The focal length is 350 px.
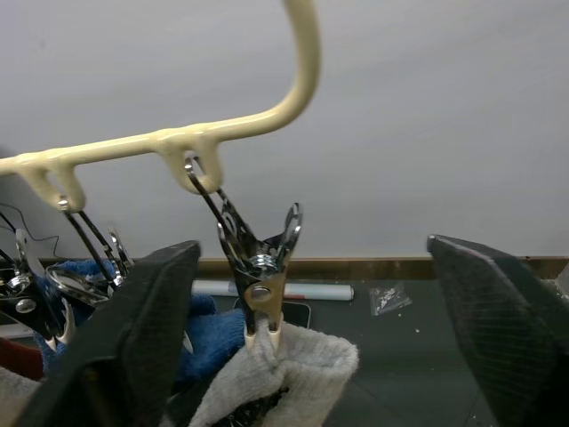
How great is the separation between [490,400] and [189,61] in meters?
0.736

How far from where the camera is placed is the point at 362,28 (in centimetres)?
62.7

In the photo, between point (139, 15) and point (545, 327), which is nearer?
point (545, 327)

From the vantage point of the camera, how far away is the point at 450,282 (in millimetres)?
95

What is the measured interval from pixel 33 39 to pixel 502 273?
0.889 m

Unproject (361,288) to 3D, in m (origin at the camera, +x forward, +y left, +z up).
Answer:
(1.045, -0.224, -0.235)

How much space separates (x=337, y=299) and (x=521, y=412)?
98.8cm

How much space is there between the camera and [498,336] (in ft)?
0.239

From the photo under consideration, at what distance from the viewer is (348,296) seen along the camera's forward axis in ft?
3.326

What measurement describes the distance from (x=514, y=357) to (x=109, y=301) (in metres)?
0.081

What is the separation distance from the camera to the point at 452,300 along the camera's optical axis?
93 millimetres

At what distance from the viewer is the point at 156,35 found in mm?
662

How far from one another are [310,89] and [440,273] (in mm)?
75

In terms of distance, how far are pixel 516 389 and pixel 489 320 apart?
14 mm

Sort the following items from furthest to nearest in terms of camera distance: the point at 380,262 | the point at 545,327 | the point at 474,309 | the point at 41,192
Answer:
the point at 380,262 → the point at 41,192 → the point at 474,309 → the point at 545,327

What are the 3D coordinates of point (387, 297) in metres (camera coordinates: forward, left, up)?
(1.017, -0.293, -0.255)

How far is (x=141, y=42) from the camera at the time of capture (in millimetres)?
672

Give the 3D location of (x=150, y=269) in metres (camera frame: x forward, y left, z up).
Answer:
(0.079, 0.031, -0.013)

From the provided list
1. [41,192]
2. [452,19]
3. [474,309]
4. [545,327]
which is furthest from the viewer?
[452,19]

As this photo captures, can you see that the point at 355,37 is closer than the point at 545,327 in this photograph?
No

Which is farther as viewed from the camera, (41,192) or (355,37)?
(355,37)

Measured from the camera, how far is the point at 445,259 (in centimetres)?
9.8

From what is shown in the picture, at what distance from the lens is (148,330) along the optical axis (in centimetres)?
6.9
